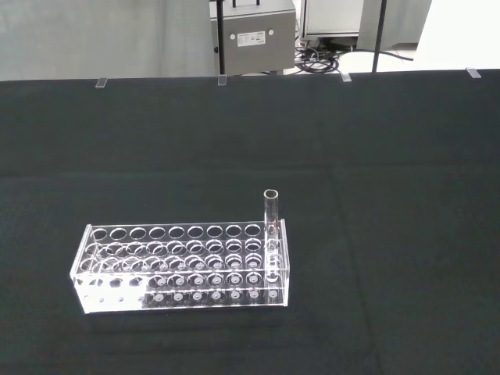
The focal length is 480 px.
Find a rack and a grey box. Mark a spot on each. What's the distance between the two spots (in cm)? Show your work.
Rack: at (182, 266), depth: about 58.7 cm
Grey box: at (255, 35), depth: about 178.6 cm
Gap across the image: about 67.5 cm
Depth gap = 178.6 - 58.7 = 119.9 cm
Total distance = sqrt(gap across the image^2 + depth gap^2) = sqrt(67.5^2 + 119.9^2) = 137.6 cm
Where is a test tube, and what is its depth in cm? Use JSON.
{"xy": [271, 212], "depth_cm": 54.5}
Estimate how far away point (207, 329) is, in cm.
56.9
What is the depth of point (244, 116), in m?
0.93
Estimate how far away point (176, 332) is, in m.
0.57
